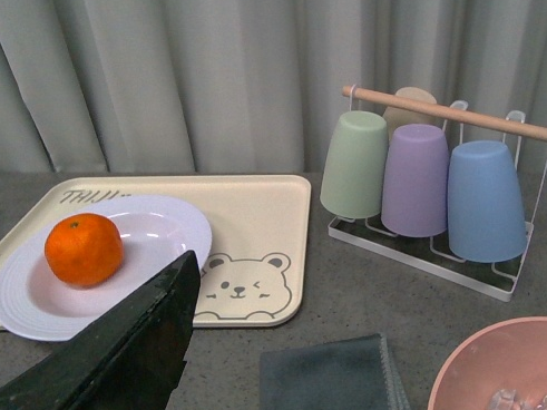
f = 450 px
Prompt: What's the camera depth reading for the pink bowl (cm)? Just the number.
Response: 33.9

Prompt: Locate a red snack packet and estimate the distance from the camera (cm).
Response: Not visible

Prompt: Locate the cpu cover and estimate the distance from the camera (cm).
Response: Cpu cover not visible

